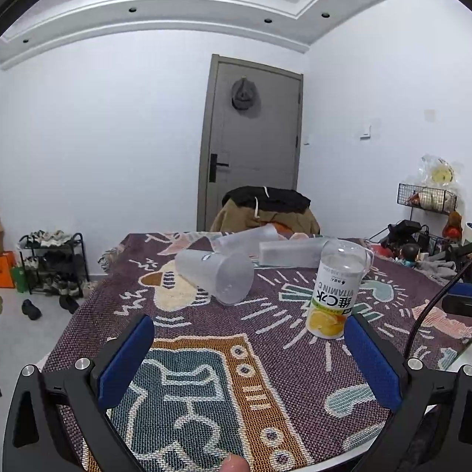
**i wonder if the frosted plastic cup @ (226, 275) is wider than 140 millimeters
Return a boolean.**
False

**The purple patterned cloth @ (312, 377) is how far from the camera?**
21.6 centimeters

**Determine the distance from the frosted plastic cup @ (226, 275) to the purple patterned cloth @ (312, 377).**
19.2 centimeters

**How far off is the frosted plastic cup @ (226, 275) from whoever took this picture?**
34.2 centimeters

